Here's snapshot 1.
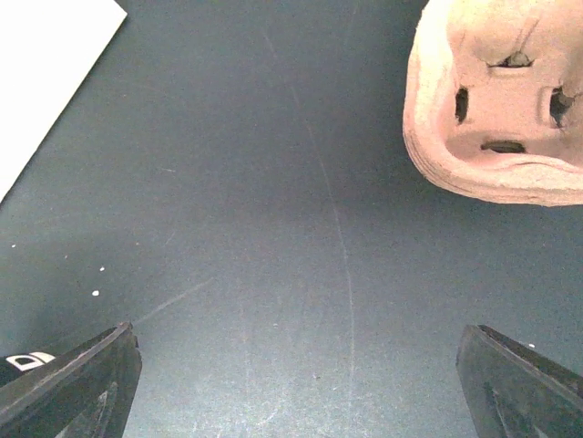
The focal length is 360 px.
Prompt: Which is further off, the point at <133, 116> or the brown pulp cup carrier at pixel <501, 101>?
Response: the point at <133, 116>

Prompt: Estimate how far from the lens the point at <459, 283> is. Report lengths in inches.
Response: 8.1 in

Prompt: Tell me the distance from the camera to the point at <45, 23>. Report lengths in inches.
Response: 8.8 in

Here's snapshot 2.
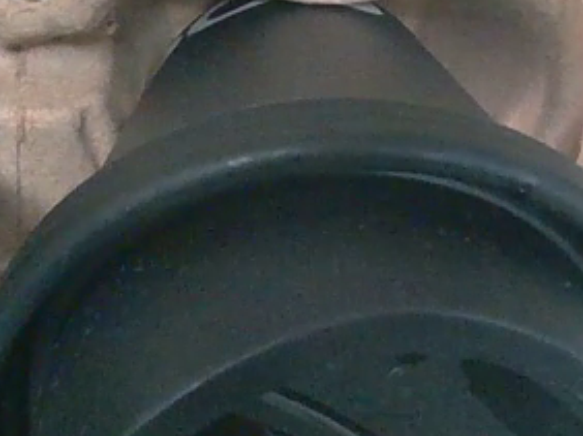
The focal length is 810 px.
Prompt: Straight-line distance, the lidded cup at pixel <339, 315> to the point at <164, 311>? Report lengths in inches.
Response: 0.7 in

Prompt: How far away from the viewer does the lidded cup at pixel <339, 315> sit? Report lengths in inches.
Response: 2.8 in

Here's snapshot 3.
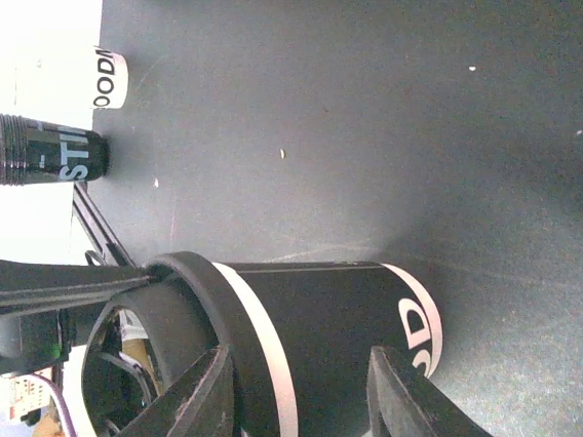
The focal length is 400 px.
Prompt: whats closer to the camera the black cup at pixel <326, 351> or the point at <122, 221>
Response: the black cup at pixel <326, 351>

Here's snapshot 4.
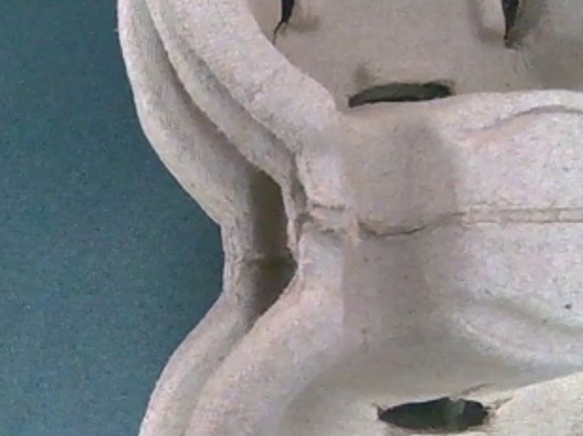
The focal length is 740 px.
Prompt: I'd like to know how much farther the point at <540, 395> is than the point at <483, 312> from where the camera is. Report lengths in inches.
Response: 1.9 in

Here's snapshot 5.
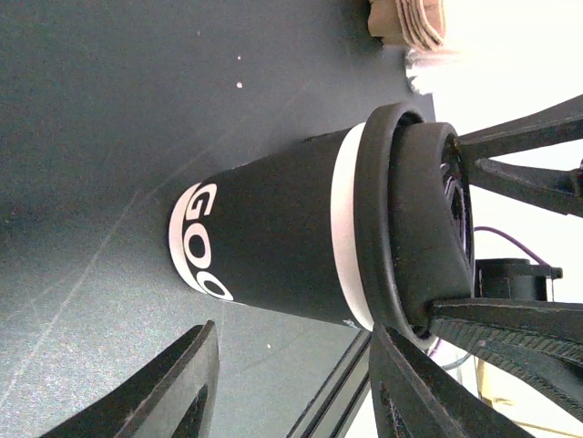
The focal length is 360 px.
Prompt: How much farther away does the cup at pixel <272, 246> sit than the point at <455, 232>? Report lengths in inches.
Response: 1.0 in

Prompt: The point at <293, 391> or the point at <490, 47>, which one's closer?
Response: the point at <293, 391>

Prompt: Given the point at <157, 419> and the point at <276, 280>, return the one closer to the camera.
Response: the point at <157, 419>

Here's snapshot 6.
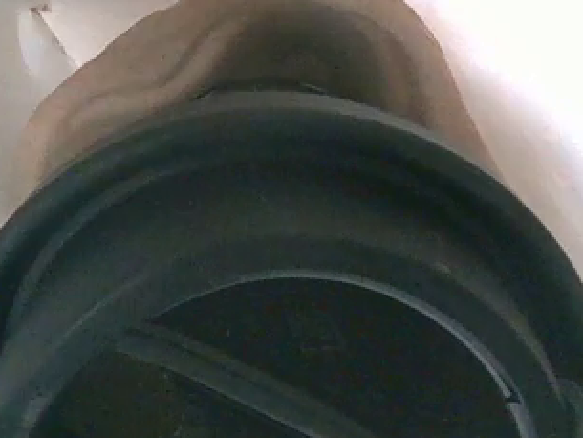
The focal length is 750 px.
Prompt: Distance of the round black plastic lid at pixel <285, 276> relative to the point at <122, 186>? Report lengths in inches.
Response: 1.0 in

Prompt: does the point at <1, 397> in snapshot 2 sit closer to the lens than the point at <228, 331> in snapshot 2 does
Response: no

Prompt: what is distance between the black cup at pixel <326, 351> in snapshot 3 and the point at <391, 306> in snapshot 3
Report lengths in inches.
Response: 1.7 in

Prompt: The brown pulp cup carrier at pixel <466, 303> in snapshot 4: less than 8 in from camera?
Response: yes

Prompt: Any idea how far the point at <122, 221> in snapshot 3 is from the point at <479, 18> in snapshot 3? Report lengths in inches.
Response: 17.7 in

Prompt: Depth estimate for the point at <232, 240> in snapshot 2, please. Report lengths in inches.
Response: 3.3 in

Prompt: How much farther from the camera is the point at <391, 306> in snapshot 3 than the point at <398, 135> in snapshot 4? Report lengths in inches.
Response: 1.9 in

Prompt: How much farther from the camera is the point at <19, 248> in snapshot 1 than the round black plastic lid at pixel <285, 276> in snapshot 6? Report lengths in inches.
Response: 7.3 in

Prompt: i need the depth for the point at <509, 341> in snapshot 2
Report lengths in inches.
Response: 3.0 in

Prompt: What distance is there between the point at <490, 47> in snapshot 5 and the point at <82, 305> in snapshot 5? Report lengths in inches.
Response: 20.5 in

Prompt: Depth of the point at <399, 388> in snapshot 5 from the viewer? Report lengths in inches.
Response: 3.0 in

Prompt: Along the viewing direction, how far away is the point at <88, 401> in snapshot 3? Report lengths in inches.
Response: 5.3 in

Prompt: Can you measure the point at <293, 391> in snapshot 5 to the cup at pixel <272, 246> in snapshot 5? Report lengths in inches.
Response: 6.4 in

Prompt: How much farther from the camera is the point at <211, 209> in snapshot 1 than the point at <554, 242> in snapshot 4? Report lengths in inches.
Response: 5.5 in

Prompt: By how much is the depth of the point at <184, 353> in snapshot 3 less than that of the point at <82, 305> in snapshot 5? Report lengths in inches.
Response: 1.6 in

